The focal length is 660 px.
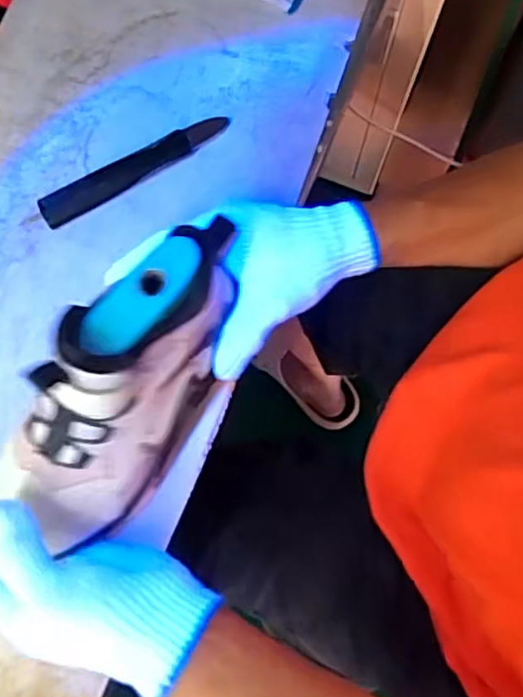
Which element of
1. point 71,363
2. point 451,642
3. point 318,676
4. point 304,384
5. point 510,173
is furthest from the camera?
point 304,384

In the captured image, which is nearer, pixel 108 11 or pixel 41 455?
pixel 41 455

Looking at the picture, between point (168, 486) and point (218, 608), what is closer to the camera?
point (218, 608)

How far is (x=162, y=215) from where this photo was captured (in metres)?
0.537

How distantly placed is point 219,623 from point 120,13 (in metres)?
0.497

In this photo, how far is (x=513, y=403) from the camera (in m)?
0.455

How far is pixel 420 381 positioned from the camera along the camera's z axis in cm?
56.0

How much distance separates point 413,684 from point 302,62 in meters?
0.531

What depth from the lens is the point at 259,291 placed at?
444mm

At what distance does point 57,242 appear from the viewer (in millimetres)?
530

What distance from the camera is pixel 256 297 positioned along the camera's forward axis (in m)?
0.444

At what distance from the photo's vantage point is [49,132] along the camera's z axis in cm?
54.7

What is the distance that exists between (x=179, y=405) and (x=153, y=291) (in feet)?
0.317

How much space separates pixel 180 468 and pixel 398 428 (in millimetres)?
191

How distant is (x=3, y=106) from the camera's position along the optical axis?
0.549m

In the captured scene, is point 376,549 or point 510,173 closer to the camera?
point 510,173

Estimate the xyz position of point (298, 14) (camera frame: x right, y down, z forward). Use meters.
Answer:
(0.032, -0.297, 0.563)

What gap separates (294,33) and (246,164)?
0.426ft

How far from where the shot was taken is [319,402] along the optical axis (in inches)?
46.02

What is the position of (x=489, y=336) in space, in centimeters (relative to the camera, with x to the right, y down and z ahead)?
(17.5, -1.0, 50.4)

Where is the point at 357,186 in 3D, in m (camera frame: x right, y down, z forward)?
(0.180, -0.306, 1.213)

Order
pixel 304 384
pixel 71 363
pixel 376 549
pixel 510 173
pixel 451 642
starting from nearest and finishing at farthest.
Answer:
pixel 71 363 → pixel 510 173 → pixel 451 642 → pixel 376 549 → pixel 304 384

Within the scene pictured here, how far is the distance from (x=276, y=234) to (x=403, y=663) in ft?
1.229
